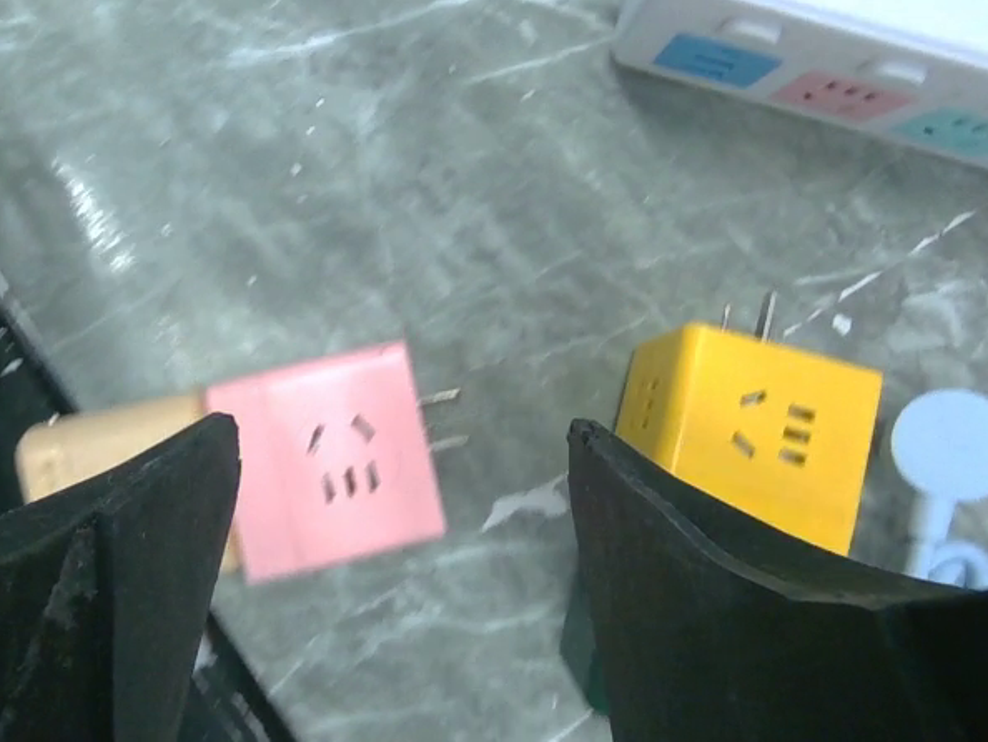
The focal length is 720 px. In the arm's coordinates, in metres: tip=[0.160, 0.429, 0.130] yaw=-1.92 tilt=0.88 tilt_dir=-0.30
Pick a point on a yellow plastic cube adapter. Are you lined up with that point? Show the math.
Yellow plastic cube adapter: at (745, 413)
Going straight down, the gripper lands at: (422, 405)
Gap right in the picture: about 0.092 m
Gap up in the picture: about -0.002 m
Picture right, in the arm's axes = (cos(yaw), sin(yaw)) = (cos(-1.92), sin(-1.92)) = (-0.342, -0.940)
Picture up, in the arm's axes = (-sin(yaw), cos(yaw)) = (0.940, -0.342)
Move = gap right * picture right + gap up * picture up = 0.092 * (-0.342, -0.940) + (-0.002) * (0.940, -0.342) = (-0.033, -0.086) m
Goal = tip + move = (0.160, 0.429) + (-0.033, -0.086) = (0.127, 0.343) m
Distance to move = sqrt((-0.033)^2 + (-0.086)^2) = 0.092 m
Lined up (within 0.02 m)? 0.092 >= 0.02, so no
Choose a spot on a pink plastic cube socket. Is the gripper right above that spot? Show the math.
Pink plastic cube socket: at (340, 491)
Going straight down, the gripper lands at: (422, 405)
Gap right in the picture: about -0.023 m
Gap up in the picture: about -0.024 m
Picture right, in the arm's axes = (cos(yaw), sin(yaw)) = (cos(-1.92), sin(-1.92)) = (-0.342, -0.940)
Picture up, in the arm's axes = (-sin(yaw), cos(yaw)) = (0.940, -0.342)
Move = gap right * picture right + gap up * picture up = -0.023 * (-0.342, -0.940) + (-0.024) * (0.940, -0.342) = (-0.015, 0.030) m
Goal = tip + move = (0.160, 0.429) + (-0.015, 0.030) = (0.145, 0.459) m
Distance to move = sqrt((-0.015)^2 + 0.030^2) = 0.034 m
Lined up (within 0.02 m)? 0.034 >= 0.02, so no
